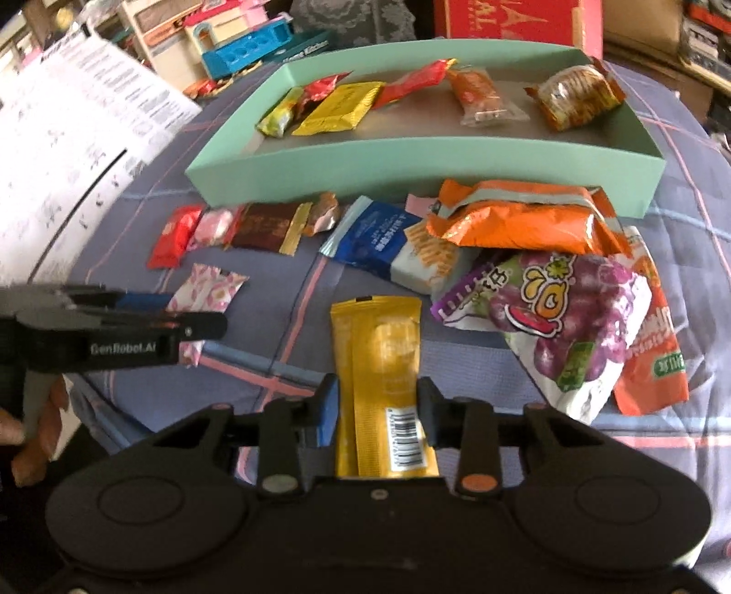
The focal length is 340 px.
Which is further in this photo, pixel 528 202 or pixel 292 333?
pixel 292 333

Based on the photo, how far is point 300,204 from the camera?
0.26 m

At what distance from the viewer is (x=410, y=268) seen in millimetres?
202

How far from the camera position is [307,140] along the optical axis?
324 millimetres

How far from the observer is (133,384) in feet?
0.69

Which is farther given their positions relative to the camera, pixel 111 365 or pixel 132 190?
pixel 132 190

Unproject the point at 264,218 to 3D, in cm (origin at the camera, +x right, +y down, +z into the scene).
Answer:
(-9.3, -6.8, 26.0)

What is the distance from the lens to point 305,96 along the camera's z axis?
0.34 m

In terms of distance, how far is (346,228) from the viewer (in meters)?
0.23

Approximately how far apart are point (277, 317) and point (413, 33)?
972mm

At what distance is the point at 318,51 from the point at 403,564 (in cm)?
115.8

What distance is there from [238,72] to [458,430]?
1032 millimetres

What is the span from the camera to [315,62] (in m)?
0.36

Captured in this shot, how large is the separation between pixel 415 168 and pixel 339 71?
26.7 centimetres

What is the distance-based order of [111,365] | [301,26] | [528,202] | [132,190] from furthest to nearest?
[301,26] → [132,190] → [528,202] → [111,365]

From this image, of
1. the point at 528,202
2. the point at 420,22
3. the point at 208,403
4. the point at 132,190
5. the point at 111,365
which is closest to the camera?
the point at 111,365

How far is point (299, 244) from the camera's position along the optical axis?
251 millimetres

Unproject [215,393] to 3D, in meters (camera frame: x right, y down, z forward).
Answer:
(-0.106, 0.060, 0.197)

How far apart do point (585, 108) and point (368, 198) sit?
226 millimetres

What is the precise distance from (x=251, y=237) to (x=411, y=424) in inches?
7.68

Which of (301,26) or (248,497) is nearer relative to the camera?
(248,497)

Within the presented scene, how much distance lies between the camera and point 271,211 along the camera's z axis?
26.3cm

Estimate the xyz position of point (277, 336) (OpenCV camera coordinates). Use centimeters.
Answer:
(-6.5, 2.2, 21.1)
